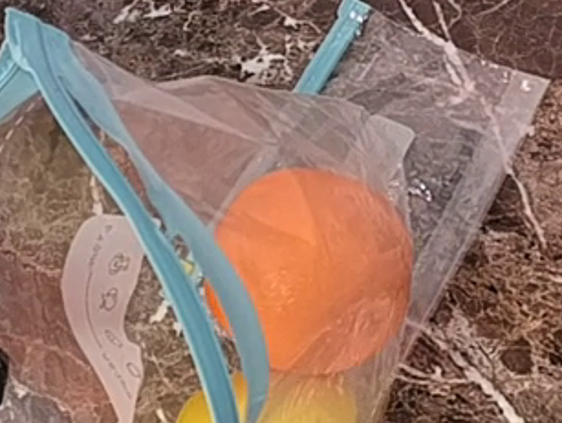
I'd like to know the distance between point (x=542, y=145) and point (x=343, y=0). (Unit: cm) Number only.
14.1
how far is point (x=410, y=86) from point (x=326, y=85) in real life
(Unit: cm) Number only.
4.8
please estimate depth for point (x=326, y=85)
(Unit: cm) Number only.
35.3
Taking depth into account, what's the distance between point (x=518, y=11) and point (x=456, y=37) (cm)? Number only.
4.2
At what distance from the camera does point (x=343, y=0) appear (cm)? Number only.
35.1
Let me know the depth of point (x=456, y=37). (Unit: cm) Number only.
34.0
Tell me the distance from the camera to point (x=518, y=11). (Unit: cm) Number only.
33.5
Could you estimate how far point (x=445, y=271) is from the camera (cm)? Number only.
30.2
